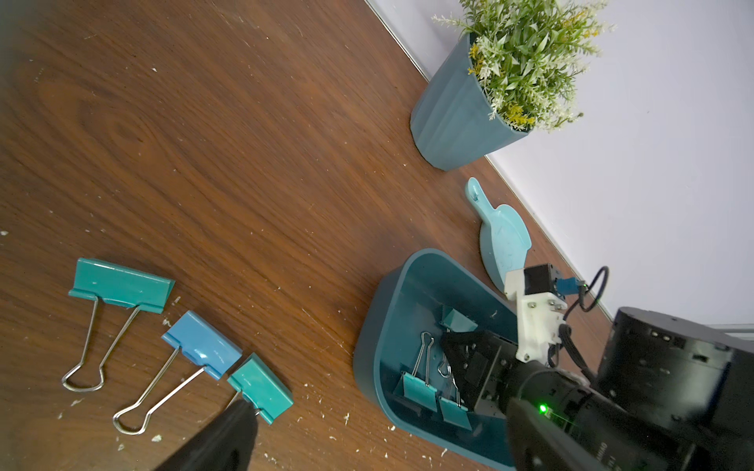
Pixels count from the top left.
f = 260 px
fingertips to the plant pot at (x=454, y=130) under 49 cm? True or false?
True
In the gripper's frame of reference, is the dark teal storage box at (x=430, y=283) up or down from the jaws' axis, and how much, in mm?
You'd move 104 mm down.
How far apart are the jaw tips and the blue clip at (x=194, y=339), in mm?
I estimate 175 mm.
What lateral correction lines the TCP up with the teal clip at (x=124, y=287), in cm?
I'd say 18 cm to the left.
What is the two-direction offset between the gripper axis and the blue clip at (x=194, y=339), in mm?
It's 139 mm to the left and 59 mm down in the gripper's frame.
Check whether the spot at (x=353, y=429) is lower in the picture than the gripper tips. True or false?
True.
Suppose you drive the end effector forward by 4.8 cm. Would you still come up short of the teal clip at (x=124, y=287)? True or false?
True
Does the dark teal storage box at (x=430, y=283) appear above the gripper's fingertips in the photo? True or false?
True.
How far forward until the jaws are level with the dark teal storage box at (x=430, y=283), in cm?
About 23 cm along the axis.
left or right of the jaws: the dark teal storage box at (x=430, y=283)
Right for the dark teal storage box at (x=430, y=283).
